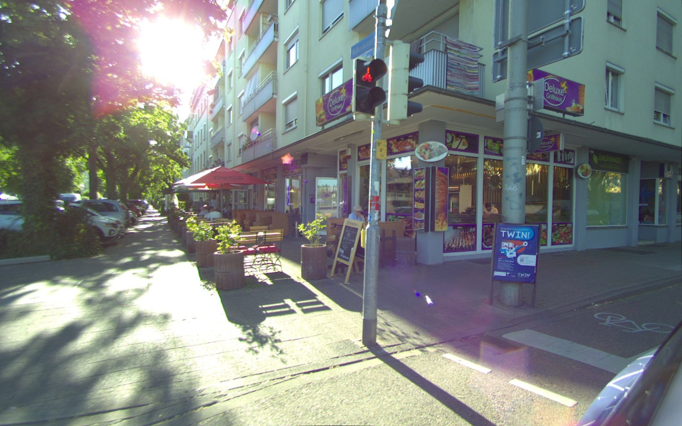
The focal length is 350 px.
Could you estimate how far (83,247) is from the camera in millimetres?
9588

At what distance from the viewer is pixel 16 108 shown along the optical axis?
7532 millimetres

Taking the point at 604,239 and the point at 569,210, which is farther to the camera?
the point at 604,239

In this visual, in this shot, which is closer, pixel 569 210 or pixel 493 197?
pixel 569 210

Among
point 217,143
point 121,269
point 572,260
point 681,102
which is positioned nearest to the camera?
point 121,269

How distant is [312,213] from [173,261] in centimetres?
614

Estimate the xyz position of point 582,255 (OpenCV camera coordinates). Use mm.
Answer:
(6682, 1216, 9581)

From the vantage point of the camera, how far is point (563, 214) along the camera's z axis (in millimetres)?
10825

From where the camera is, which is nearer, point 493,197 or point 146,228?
point 146,228

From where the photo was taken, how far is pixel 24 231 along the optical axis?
9192 millimetres

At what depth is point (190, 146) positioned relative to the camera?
56.2 m

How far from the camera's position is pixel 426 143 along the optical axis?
7.78 m

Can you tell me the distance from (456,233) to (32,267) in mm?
9825

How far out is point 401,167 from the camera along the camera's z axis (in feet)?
39.6

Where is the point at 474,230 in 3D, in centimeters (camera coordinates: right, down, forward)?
(341, 53, 876)

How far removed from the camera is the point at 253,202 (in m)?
23.1

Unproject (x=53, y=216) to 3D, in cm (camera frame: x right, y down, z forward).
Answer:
(-782, 20, 976)

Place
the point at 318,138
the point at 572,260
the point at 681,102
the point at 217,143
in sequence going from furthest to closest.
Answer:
1. the point at 217,143
2. the point at 681,102
3. the point at 318,138
4. the point at 572,260

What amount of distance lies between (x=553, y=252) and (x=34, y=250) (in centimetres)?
1382

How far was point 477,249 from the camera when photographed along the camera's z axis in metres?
8.81

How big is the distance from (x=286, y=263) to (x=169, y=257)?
140 inches

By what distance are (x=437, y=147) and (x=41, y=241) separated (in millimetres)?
10247

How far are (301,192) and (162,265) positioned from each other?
24.5 feet
